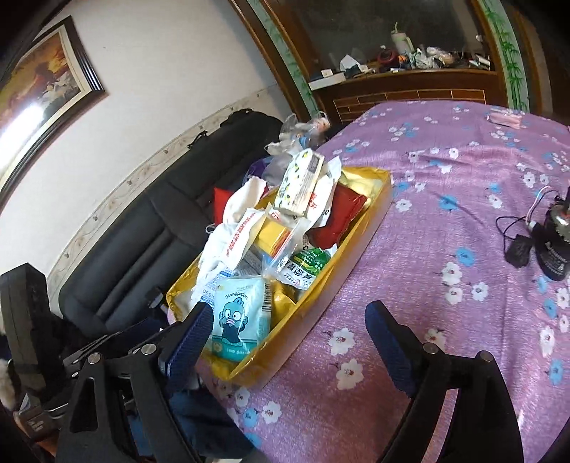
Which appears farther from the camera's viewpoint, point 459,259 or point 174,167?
point 174,167

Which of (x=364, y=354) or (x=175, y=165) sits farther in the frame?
(x=175, y=165)

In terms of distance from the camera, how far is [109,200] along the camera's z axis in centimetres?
94.0

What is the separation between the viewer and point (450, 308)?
14.9 centimetres

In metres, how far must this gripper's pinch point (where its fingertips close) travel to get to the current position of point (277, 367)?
0.082

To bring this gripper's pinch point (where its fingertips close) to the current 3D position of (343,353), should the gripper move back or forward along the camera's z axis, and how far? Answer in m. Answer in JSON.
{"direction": "forward", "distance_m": 0.040}

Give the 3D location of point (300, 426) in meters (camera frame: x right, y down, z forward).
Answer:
(0.009, 0.144, 0.130)

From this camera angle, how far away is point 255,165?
1.208m

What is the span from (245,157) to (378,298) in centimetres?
125.0

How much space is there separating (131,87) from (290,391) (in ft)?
5.313

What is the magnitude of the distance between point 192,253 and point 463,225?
3.493ft

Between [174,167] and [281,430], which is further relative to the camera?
[174,167]

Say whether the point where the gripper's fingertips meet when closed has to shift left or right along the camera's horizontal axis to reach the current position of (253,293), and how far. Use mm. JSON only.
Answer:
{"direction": "left", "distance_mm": 30}

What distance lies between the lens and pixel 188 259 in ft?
3.302

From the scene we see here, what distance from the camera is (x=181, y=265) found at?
99.2 centimetres

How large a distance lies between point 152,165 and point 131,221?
1.320 ft

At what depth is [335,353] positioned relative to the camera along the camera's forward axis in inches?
6.79

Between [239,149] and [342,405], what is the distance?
1348 mm

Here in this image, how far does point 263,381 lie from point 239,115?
1551 millimetres

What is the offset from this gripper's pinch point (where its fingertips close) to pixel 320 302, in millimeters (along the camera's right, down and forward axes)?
(27, 15, 60)

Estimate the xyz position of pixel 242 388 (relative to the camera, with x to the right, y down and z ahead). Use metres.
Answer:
(-0.043, 0.136, 0.172)

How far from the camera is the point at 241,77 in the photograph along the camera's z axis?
52.14 inches

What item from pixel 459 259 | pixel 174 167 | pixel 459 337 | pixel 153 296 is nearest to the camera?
pixel 459 337

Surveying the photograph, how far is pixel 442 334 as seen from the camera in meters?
0.137

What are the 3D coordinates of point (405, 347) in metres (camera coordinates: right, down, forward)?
(0.045, 0.039, 0.069)

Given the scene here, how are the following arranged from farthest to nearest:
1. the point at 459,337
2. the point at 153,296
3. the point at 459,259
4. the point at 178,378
the point at 153,296 > the point at 459,259 > the point at 459,337 > the point at 178,378

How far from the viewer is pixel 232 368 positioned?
15.3 cm
